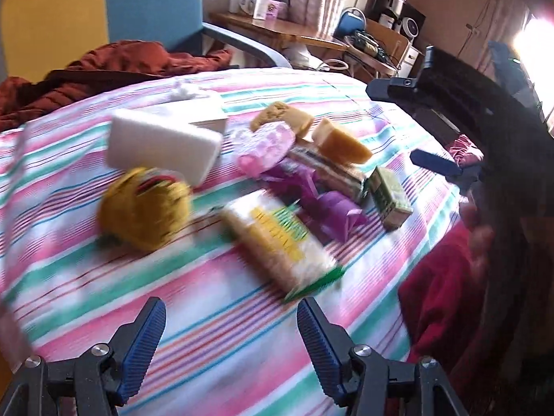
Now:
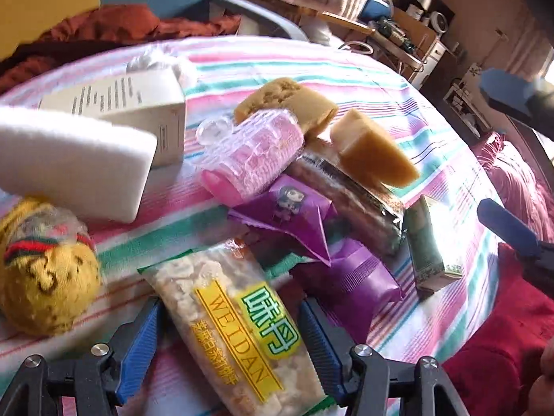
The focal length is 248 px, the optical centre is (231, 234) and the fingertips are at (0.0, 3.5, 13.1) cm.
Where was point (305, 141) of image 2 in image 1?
[295, 139]
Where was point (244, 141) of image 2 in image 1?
[262, 139]
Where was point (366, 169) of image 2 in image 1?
[336, 154]
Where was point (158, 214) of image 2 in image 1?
[213, 183]
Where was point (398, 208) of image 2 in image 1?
[359, 175]
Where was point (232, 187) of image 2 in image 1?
[258, 163]
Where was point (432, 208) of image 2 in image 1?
[384, 173]
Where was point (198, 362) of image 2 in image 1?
[254, 249]
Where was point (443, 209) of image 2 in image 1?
[399, 177]
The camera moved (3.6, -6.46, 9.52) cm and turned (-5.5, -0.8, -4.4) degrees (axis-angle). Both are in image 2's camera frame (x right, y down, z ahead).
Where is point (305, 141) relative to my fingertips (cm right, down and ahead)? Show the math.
Match in image 1: (295, 139)
Lens distortion: too large to triangulate
Depth ≈ 18.0 cm
Right of the camera ≈ 5.8 cm
Down from the camera ≈ -7.3 cm
From the fingertips = (right, down, depth) − fingertips = (5.8, -7.3, 18.0) − (0.0, 3.5, 13.1) = (5.8, -10.8, 4.9) cm
Between the fingers? no
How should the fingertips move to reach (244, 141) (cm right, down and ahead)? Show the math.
Match in image 1: (262, 139)
Lens distortion: too large to triangulate
Depth ≈ 14.1 cm
Right of the camera ≈ 0.8 cm
Down from the camera ≈ -5.5 cm
From the fingertips = (right, down, depth) − fingertips = (0.8, -5.5, 14.1) − (0.0, 3.5, 13.1) = (0.8, -9.0, 1.0) cm
Between the fingers? no
